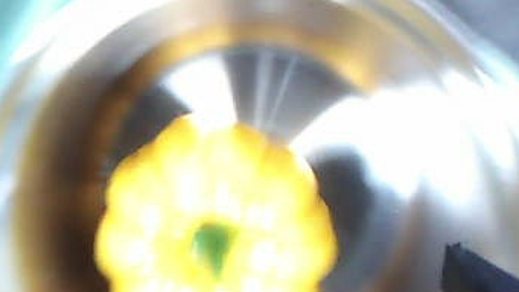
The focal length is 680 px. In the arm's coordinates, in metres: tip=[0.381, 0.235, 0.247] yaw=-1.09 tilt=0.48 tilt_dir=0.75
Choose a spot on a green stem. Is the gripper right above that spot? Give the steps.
Green stem: at (215, 241)
Where the gripper would land: (244, 225)
Error right in the picture ≈ -0.009 m
Error up in the picture ≈ -0.005 m
Picture right, in the arm's axes = (cos(yaw), sin(yaw)) = (cos(-1.09), sin(-1.09)) = (0.462, -0.887)
Picture up, in the arm's axes = (-sin(yaw), cos(yaw)) = (0.887, 0.462)
Move = error right · picture right + error up · picture up = -0.009 · (0.462, -0.887) + (-0.005) · (0.887, 0.462) = (-0.009, 0.006) m
Target = tip + move = (0.381, 0.235) + (-0.009, 0.006) = (0.372, 0.241) m
Length of the move = √((-0.009)² + 0.006²) = 0.011 m
Lined up (within 0.02 m)? 0.011 < 0.02, so yes
